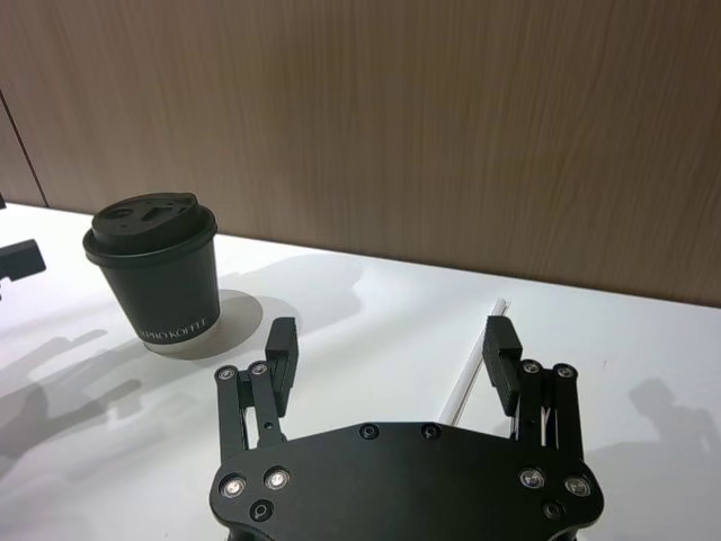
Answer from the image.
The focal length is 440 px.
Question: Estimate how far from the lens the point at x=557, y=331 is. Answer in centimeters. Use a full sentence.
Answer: Seen from the camera, the point at x=557, y=331 lies at a depth of 36.2 cm.

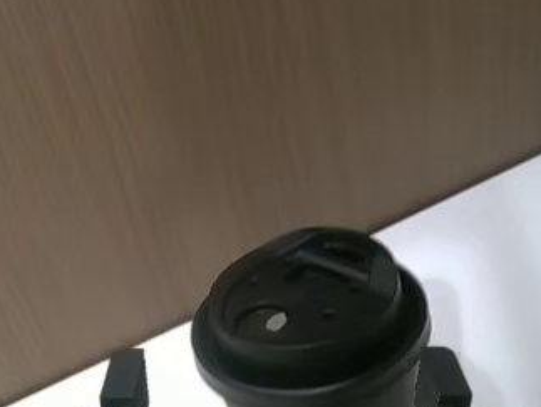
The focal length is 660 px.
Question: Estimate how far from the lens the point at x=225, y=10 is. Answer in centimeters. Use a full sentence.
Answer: Seen from the camera, the point at x=225, y=10 lies at a depth of 36.6 cm.

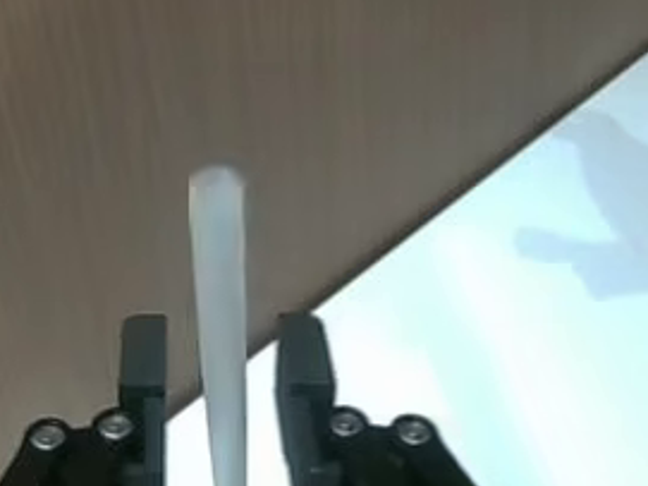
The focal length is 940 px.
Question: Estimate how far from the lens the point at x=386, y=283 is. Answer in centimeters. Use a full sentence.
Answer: Seen from the camera, the point at x=386, y=283 lies at a depth of 51.8 cm.

